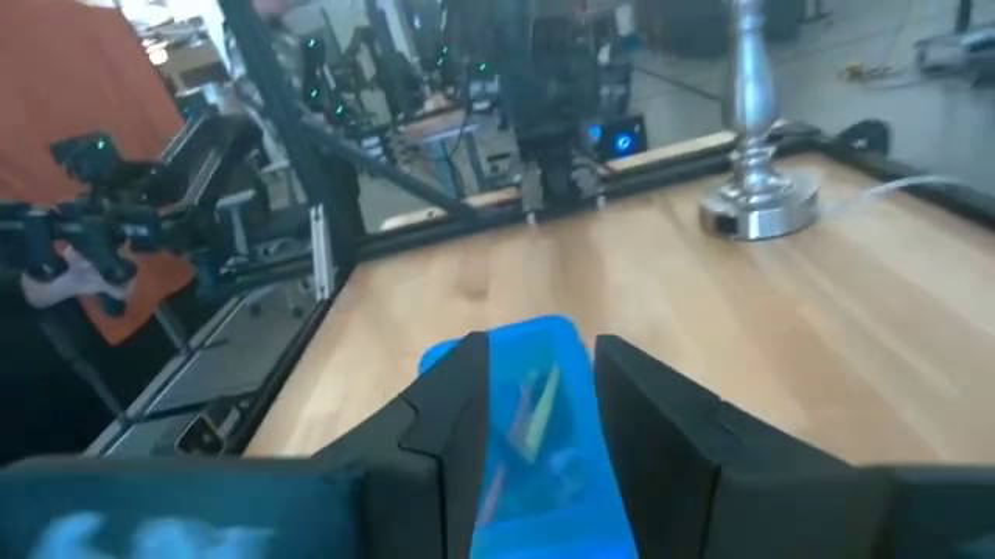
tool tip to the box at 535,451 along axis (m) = 0.19
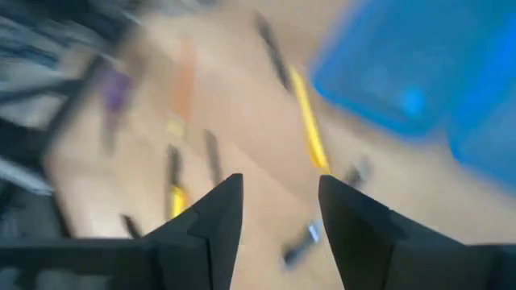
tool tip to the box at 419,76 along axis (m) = 0.17
